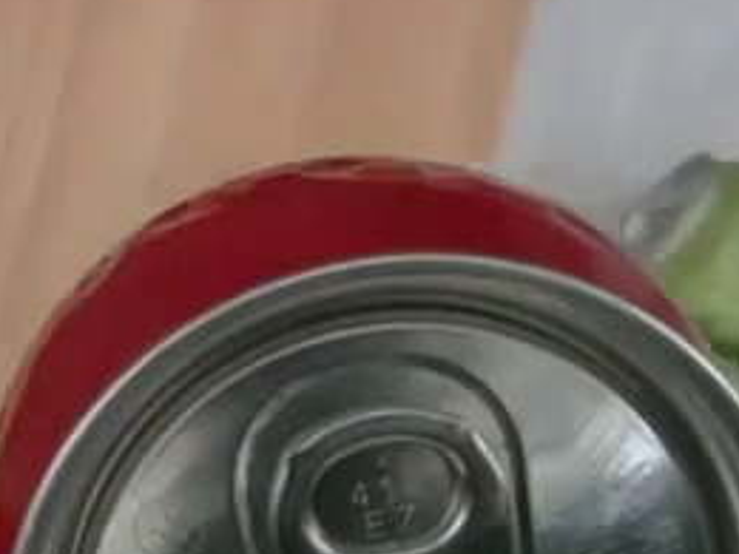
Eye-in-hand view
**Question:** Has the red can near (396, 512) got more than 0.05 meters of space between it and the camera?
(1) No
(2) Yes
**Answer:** 2

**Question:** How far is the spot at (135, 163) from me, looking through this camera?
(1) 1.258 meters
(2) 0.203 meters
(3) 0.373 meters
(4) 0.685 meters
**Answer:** 2

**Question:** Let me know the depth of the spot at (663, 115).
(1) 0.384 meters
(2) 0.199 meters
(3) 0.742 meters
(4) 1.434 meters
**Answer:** 1

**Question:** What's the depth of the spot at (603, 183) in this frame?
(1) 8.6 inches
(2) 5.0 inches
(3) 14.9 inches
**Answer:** 3

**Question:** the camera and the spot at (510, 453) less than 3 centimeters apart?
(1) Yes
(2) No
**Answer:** 2

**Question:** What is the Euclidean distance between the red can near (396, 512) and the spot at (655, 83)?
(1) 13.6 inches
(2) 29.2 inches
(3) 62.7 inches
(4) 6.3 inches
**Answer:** 1

